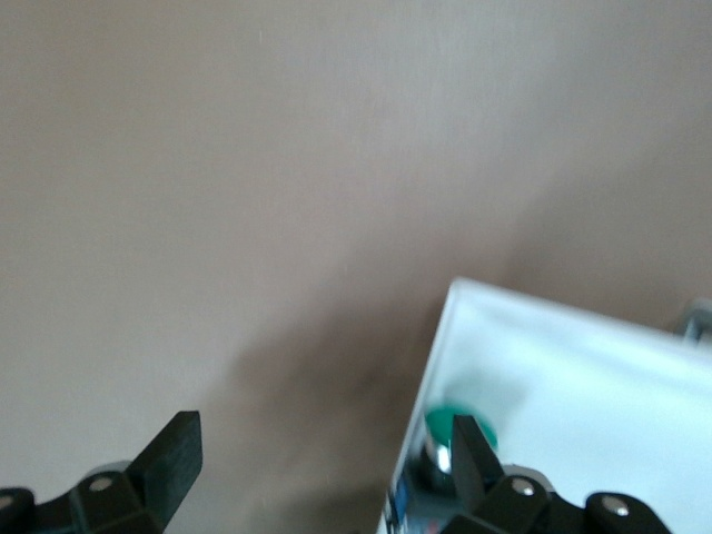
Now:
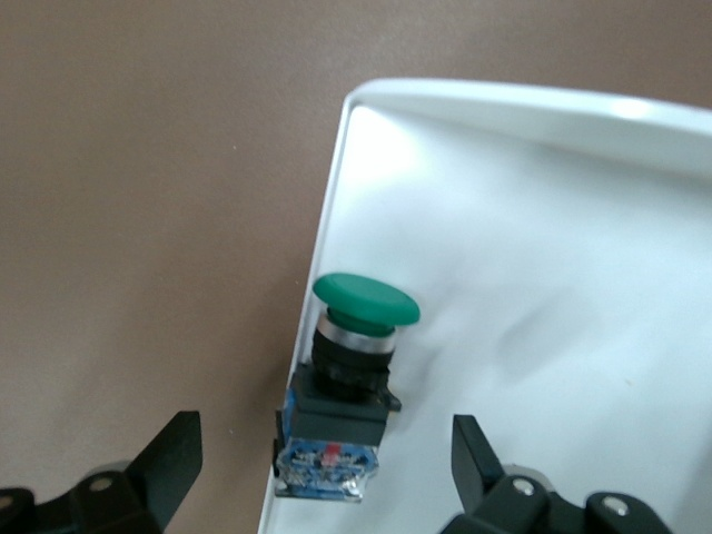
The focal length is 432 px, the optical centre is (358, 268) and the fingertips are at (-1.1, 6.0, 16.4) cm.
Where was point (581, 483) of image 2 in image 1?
out of view
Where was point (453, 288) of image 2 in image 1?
[517, 416]
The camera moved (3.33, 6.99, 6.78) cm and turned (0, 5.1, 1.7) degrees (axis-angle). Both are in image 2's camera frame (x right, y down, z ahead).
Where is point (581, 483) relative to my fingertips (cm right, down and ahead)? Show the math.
In image 1: out of view, so can't triangulate
Estimated depth ≈ 19.1 cm
Right of the camera ≈ 10.0 cm
Down from the camera ≈ 9.6 cm
From the fingertips = (right, down, depth) - fingertips = (10.0, 9.6, 19.1) - (-1.1, 6.0, 16.4) = (11.1, 3.6, 2.7) cm
Between the fingers? no
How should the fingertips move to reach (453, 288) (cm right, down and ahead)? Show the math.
In image 1: (517, 416)
Lens distortion: small
Corrected for the turn = (517, 416) rotated by (0, -5.1, -1.7) degrees = (479, 408)
Disparity in y = 408 - 288 = 120 px
Pixels from centre = 408 - 268 = 140 px
Depth = (focal length * move down - pixels from centre * move ahead) / disparity = (432 * 6.99 - 140 * 6.78) / 120 = (3019.68 - 949.2) / 120 = 2070.48 / 120 = 17.3 cm
Right of the camera = (x - centre x) * depth / focal length = (453 - 358) * 17.3 / 432 = 3.8 cm
Down from the camera = (y - centre y) * depth / focal length = (288 - 268) * 17.3 / 432 = 0.8 cm
From the fingertips = (right, down, depth) - fingertips = (3.8, 0.8, 17.3) - (-1.1, 6.0, 16.4) = (4.9, -5.2, 0.9) cm
Between the fingers? no
